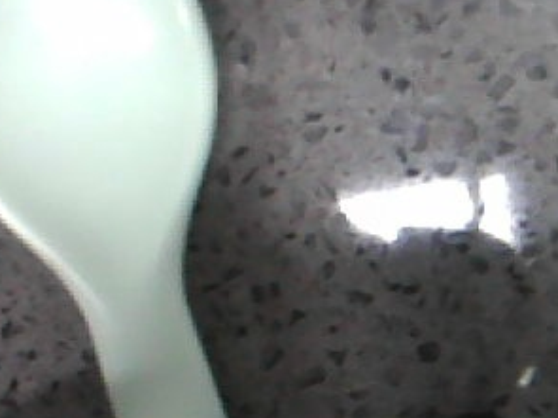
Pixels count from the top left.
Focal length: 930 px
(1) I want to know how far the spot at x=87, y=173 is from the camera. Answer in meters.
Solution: 0.103 meters
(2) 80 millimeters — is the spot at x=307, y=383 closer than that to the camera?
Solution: No
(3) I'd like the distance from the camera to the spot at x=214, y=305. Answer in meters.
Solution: 0.116 meters
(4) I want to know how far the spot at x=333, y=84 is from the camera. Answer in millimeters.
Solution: 112 millimeters
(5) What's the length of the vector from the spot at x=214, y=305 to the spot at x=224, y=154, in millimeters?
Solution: 19 millimeters
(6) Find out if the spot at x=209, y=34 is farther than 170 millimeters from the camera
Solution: No
